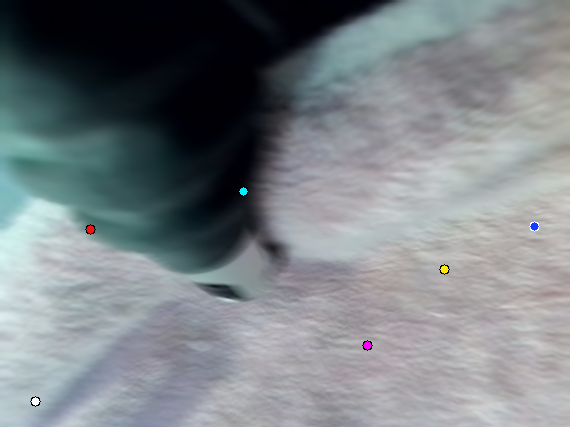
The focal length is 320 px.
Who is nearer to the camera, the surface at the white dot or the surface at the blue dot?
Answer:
surface at the blue dot
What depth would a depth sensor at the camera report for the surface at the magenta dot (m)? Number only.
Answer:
0.127
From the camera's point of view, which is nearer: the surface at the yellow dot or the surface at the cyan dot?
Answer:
surface at the cyan dot
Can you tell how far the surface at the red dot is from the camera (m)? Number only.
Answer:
0.069
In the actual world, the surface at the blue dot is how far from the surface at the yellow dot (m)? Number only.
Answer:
0.034
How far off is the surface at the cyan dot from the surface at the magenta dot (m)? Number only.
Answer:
0.090
